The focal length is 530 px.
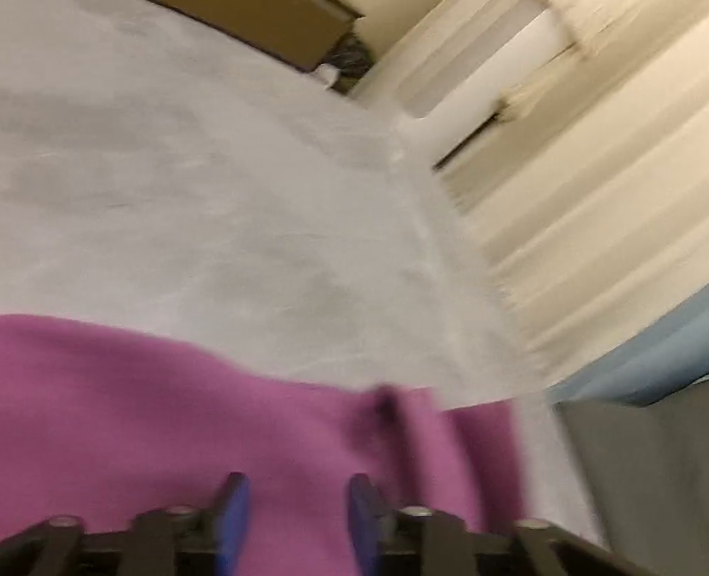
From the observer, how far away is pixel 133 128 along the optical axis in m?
0.238

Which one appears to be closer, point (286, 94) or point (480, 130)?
point (286, 94)

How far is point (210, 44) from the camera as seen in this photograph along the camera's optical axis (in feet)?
1.183

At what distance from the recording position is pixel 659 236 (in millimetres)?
1326

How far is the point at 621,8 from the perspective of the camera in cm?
131.3

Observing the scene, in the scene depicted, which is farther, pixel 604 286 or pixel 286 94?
pixel 604 286

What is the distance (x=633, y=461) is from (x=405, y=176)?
2.203ft

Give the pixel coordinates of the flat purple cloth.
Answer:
(11, 438)

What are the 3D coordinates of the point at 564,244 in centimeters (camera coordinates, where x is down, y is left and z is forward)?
(-14.4, -63.5, 152.0)

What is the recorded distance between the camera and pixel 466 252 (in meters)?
0.448

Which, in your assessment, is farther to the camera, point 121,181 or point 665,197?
point 665,197

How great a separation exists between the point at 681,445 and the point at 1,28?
1373 mm

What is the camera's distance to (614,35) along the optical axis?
1397mm

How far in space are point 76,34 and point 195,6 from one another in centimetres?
95.3

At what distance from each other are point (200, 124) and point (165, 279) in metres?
0.125

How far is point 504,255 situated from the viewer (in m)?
1.653

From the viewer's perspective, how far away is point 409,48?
1480 millimetres

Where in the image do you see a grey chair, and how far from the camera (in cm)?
(672,488), 85.8 cm

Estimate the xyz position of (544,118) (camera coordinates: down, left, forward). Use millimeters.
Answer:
(-557, -612, 1579)
